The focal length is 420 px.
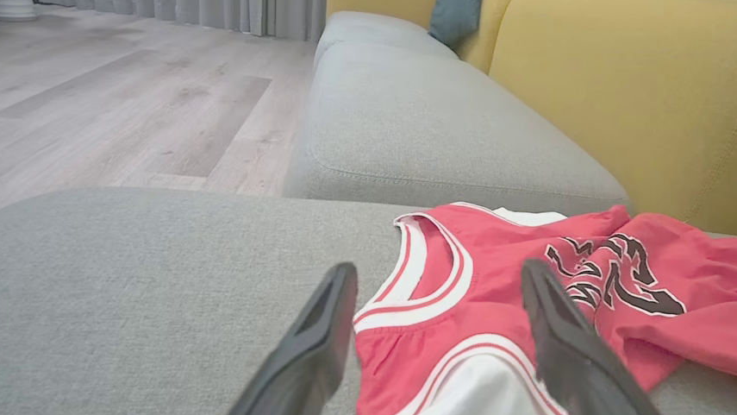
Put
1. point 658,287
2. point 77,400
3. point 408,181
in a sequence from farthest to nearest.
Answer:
point 408,181 → point 658,287 → point 77,400

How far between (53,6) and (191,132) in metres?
2.69

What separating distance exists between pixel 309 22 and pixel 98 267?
11.548 feet

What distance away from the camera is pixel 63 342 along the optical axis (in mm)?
244

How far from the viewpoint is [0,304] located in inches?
10.62

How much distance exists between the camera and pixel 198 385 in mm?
220

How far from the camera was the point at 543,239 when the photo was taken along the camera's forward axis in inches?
13.22

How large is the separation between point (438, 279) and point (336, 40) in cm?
150.9

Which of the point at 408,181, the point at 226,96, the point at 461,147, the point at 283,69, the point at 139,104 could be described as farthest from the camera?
the point at 283,69

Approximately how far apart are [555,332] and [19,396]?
0.825 feet

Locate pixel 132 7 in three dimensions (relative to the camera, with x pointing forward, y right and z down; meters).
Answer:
(3.408, -1.697, -1.450)

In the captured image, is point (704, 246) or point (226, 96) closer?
point (704, 246)

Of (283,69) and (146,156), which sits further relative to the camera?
(283,69)

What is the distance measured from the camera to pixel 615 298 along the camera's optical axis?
0.967ft

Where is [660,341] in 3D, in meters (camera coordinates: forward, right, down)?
(0.224, 0.175, 0.080)

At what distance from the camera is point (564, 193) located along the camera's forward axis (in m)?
0.62

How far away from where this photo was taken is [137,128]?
1.51 metres

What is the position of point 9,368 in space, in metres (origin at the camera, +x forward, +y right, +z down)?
(0.227, -0.179, 0.081)

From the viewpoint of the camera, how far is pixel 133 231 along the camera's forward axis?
0.35m

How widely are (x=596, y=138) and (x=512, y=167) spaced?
13.10 inches

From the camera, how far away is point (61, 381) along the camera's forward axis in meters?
0.22

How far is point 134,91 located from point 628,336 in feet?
6.58
